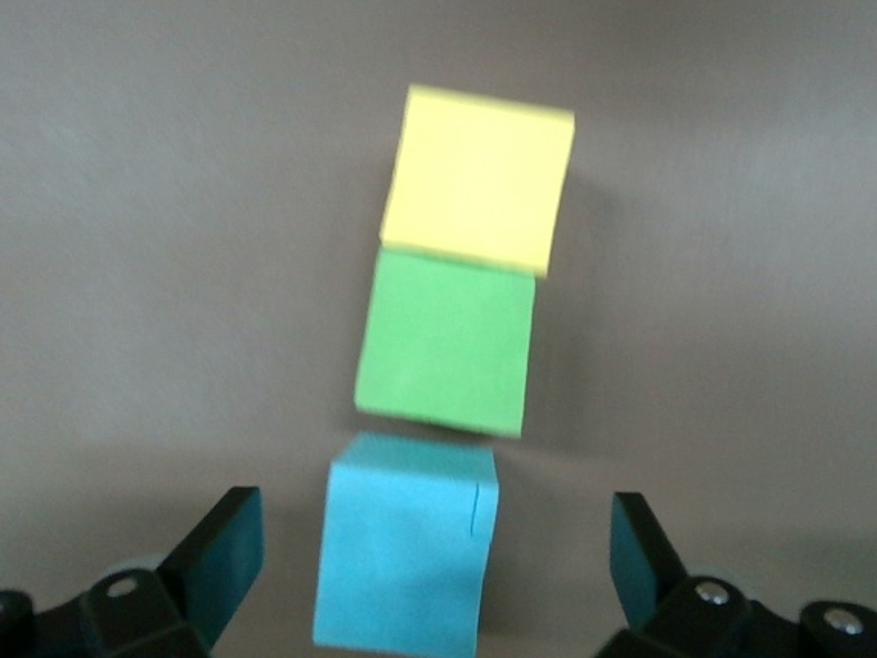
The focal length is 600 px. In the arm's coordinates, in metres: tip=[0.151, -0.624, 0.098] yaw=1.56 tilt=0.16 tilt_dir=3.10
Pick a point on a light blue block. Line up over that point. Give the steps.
Light blue block: at (411, 511)
Where the gripper would land: (444, 491)
Error right in the picture ≈ -0.011 m
Error up in the picture ≈ -0.007 m
Picture right, in the arm's axes = (cos(yaw), sin(yaw)) = (cos(1.56), sin(1.56)) = (0.011, 1.000)
Picture up, in the arm's axes = (-sin(yaw), cos(yaw)) = (-1.000, 0.011)
Move = error right × picture right + error up × picture up = -0.011 × (0.011, 1.000) + (-0.007) × (-1.000, 0.011) = (0.007, -0.011) m
Target = tip + move = (0.151, -0.624) + (0.007, -0.011) = (0.158, -0.635) m
Distance to move = √(0.007² + (-0.011)²) = 0.013 m
Lined up before moving (within 0.02 m)? 0.013 < 0.02, so yes
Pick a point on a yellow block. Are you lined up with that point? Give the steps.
Yellow block: at (482, 160)
Where the gripper would land: (444, 491)
Error right in the picture ≈ 0.016 m
Error up in the picture ≈ 0.114 m
Picture right, in the arm's axes = (cos(yaw), sin(yaw)) = (cos(1.56), sin(1.56)) = (0.011, 1.000)
Picture up, in the arm's axes = (-sin(yaw), cos(yaw)) = (-1.000, 0.011)
Move = error right × picture right + error up × picture up = 0.016 × (0.011, 1.000) + 0.114 × (-1.000, 0.011) = (-0.114, 0.017) m
Target = tip + move = (0.151, -0.624) + (-0.114, 0.017) = (0.037, -0.607) m
Distance to move = √((-0.114)² + 0.017²) = 0.115 m
Lined up (within 0.02 m)? 0.115 ≥ 0.02, so no
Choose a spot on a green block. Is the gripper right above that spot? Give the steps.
Green block: at (445, 350)
Where the gripper would land: (444, 491)
Error right in the picture ≈ 0.002 m
Error up in the picture ≈ 0.046 m
Picture right, in the arm's axes = (cos(yaw), sin(yaw)) = (cos(1.56), sin(1.56)) = (0.011, 1.000)
Picture up, in the arm's axes = (-sin(yaw), cos(yaw)) = (-1.000, 0.011)
Move = error right × picture right + error up × picture up = 0.002 × (0.011, 1.000) + 0.046 × (-1.000, 0.011) = (-0.046, 0.003) m
Target = tip + move = (0.151, -0.624) + (-0.046, 0.003) = (0.105, -0.621) m
Distance to move = √((-0.046)² + 0.003²) = 0.046 m
Lined up (within 0.02 m)? 0.046 ≥ 0.02, so no
